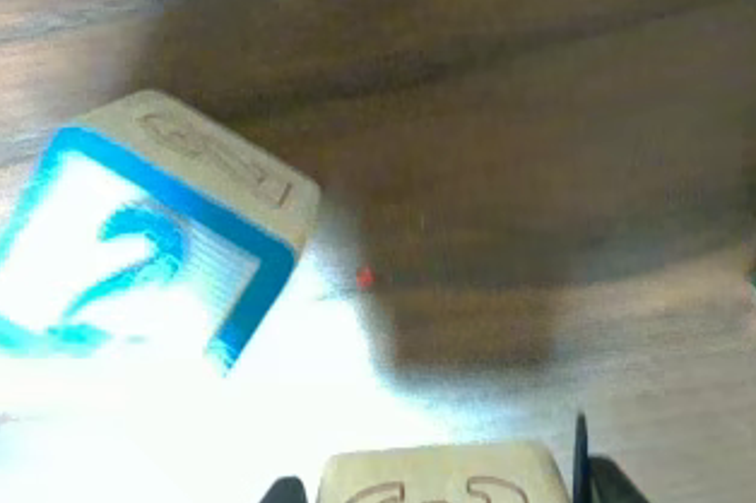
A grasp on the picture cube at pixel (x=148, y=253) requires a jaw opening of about 29 mm.
